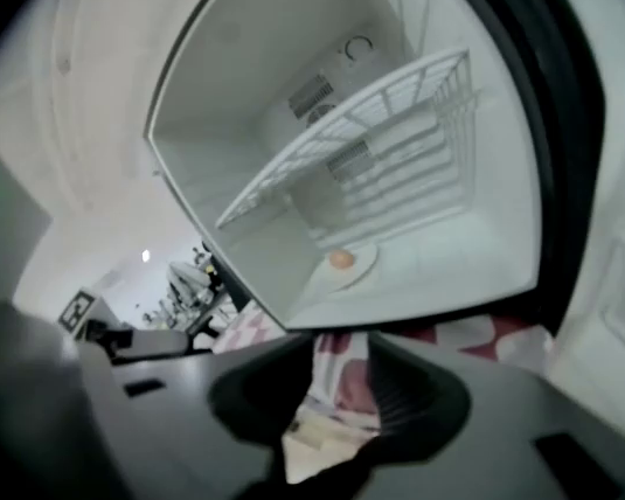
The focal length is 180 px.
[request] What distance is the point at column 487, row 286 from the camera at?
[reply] 12.6 cm
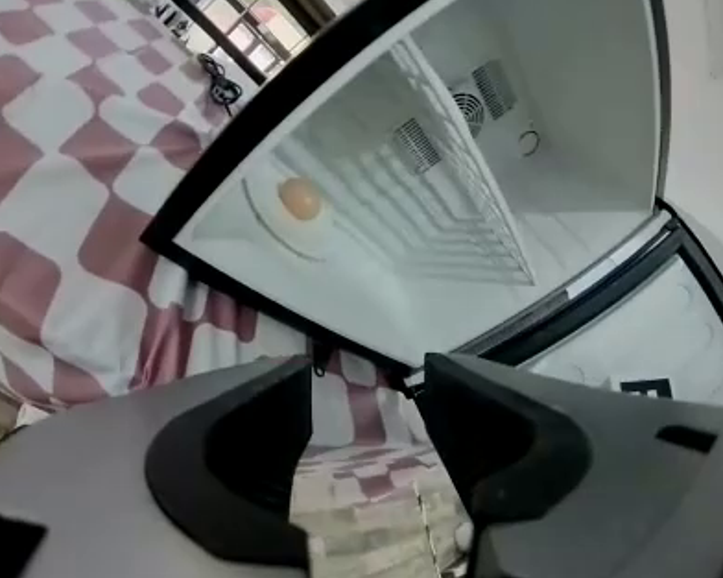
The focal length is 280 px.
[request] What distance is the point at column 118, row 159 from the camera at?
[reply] 20.5 cm
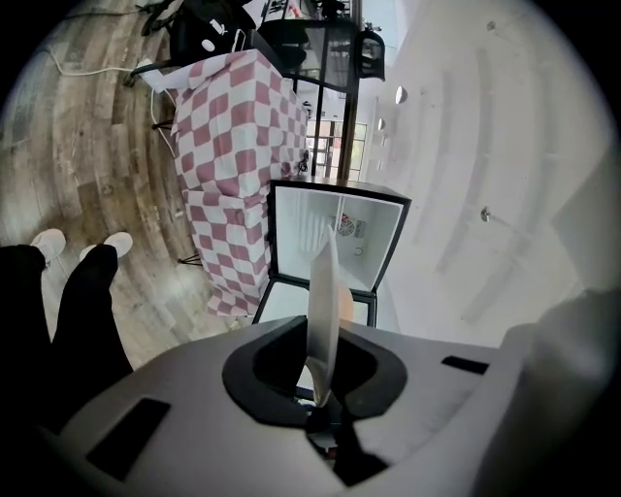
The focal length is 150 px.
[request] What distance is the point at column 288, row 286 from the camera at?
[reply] 54.6 cm
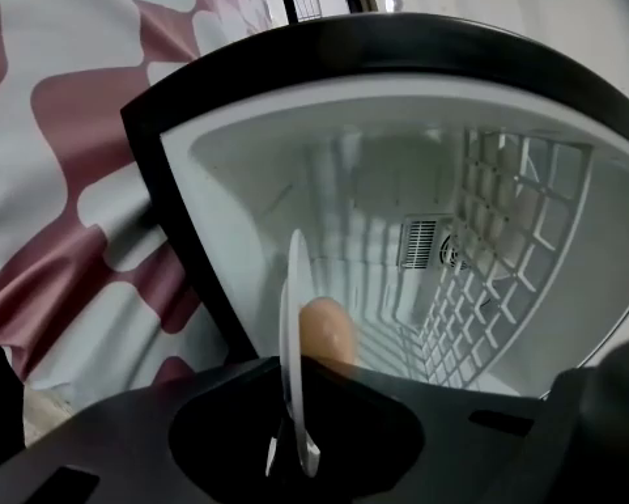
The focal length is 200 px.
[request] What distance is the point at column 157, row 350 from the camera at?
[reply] 9.3 cm
